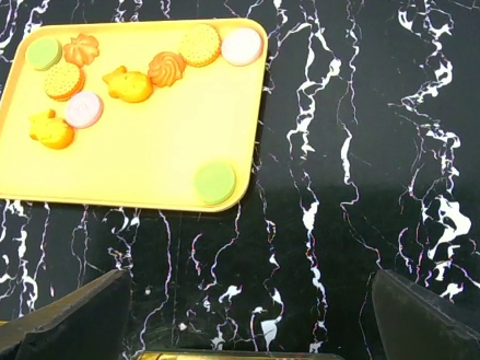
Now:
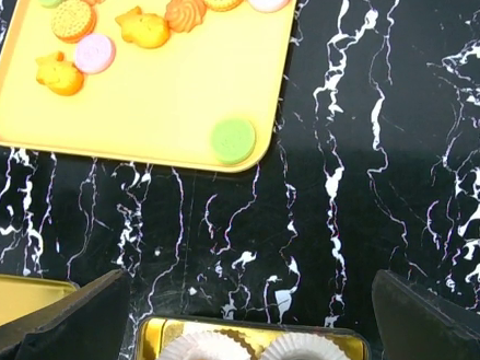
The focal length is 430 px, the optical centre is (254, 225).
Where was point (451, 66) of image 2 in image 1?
[409, 105]
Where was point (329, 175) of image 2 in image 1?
[306, 210]
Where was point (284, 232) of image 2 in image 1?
[267, 265]
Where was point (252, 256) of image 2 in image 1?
[237, 290]
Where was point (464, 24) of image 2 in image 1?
[418, 68]
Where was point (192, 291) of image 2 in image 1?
[183, 326]
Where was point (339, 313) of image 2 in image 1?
[323, 339]
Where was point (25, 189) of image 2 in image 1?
[20, 238]
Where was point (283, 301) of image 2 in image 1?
[269, 331]
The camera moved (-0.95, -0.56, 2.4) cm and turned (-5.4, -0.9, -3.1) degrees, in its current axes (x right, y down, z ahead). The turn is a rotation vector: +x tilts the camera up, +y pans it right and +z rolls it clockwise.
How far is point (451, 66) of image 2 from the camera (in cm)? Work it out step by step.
In image 1: (409, 105)
Lens distortion: small
Without the rotation = (409, 105) rotated by (5.4, 0.9, 3.1) degrees = (429, 68)
Parallax in x = 429 - 451 = -22 px
Pixels from centre = 429 - 254 = 175 px
Depth = (focal length × move right - pixels from centre × move ahead) / parallax = (430 × (-0.95) - 175 × 2.4) / (-22) = (-408.5 - 420) / (-22) = -828.5 / (-22) = 37.7 cm
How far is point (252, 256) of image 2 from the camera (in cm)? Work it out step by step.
In image 1: (237, 290)
Lens distortion: small
Without the rotation = (237, 290) rotated by (5.4, 0.9, 3.1) degrees = (242, 248)
Parallax in x = 242 - 252 = -10 px
Pixels from centre = 242 - 254 = -12 px
Depth = (focal length × move right - pixels from centre × move ahead) / parallax = (430 × (-0.95) - (-12) × 2.4) / (-10) = (-408.5 - (-28.8)) / (-10) = -379.7 / (-10) = 38.0 cm
